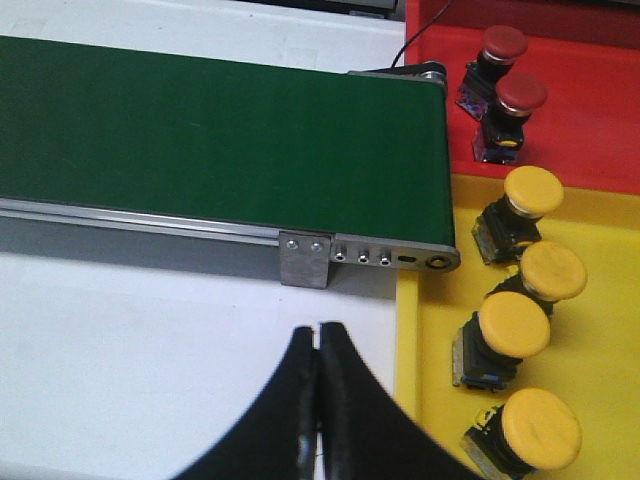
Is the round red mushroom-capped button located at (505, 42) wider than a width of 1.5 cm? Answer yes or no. Yes.
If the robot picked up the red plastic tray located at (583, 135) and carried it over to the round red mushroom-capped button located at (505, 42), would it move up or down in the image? up
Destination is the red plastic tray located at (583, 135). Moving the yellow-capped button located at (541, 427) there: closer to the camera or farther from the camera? farther
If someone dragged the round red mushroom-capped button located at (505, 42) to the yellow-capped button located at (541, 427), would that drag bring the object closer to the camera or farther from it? closer
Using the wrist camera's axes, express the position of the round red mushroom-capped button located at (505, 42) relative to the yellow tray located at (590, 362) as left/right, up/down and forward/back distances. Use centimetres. left: 3.2, up: 24.5 and forward: 6.9
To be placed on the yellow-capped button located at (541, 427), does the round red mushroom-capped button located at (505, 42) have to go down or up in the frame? down
